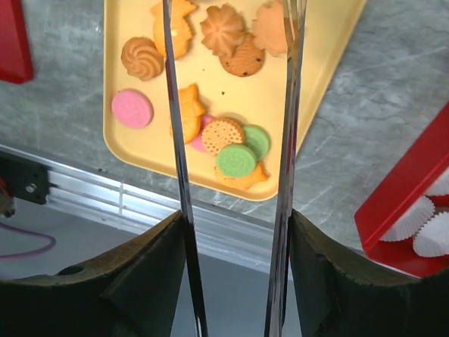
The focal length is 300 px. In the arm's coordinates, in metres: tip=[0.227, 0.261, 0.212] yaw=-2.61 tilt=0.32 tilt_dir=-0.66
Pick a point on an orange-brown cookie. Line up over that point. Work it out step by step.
Orange-brown cookie: at (246, 62)
Where the gripper would land: (268, 96)
Error right in the image ~ -0.021 m
Error up in the image ~ 0.035 m
Image right, in the arm's axes = (cos(yaw), sin(yaw)) = (cos(-2.61), sin(-2.61)) = (-0.862, -0.507)
Image up, in the arm's axes = (-sin(yaw), cos(yaw)) = (0.507, -0.862)
Move = error right * image right + error up * image up = -0.021 * (-0.862, -0.507) + 0.035 * (0.507, -0.862) = (0.036, -0.020) m
Target = tip + move = (0.227, 0.261) + (0.036, -0.020) = (0.263, 0.241) m
Length of the move = sqrt(0.036**2 + (-0.020)**2) = 0.041 m
Lined up already (within 0.02 m)? 0.041 >= 0.02, so no
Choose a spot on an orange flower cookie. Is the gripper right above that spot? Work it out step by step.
Orange flower cookie: at (222, 26)
Where the gripper would land: (268, 96)
Error right in the image ~ -0.040 m
Error up in the image ~ 0.068 m
Image right, in the arm's axes = (cos(yaw), sin(yaw)) = (cos(-2.61), sin(-2.61)) = (-0.862, -0.507)
Image up, in the arm's axes = (-sin(yaw), cos(yaw)) = (0.507, -0.862)
Move = error right * image right + error up * image up = -0.040 * (-0.862, -0.507) + 0.068 * (0.507, -0.862) = (0.069, -0.038) m
Target = tip + move = (0.227, 0.261) + (0.069, -0.038) = (0.296, 0.223) m
Length of the move = sqrt(0.069**2 + (-0.038)**2) = 0.079 m
Lined up (within 0.02 m)? 0.079 >= 0.02, so no
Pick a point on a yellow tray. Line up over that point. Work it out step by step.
Yellow tray: at (251, 100)
Where the gripper would land: (268, 96)
Error right in the image ~ -0.016 m
Error up in the image ~ -0.004 m
Image right, in the arm's axes = (cos(yaw), sin(yaw)) = (cos(-2.61), sin(-2.61)) = (-0.862, -0.507)
Image up, in the arm's axes = (-sin(yaw), cos(yaw)) = (0.507, -0.862)
Move = error right * image right + error up * image up = -0.016 * (-0.862, -0.507) + (-0.004) * (0.507, -0.862) = (0.012, 0.012) m
Target = tip + move = (0.227, 0.261) + (0.012, 0.012) = (0.239, 0.273) m
Length of the move = sqrt(0.012**2 + 0.012**2) = 0.017 m
Lined up already (within 0.02 m)? 0.017 < 0.02, so yes
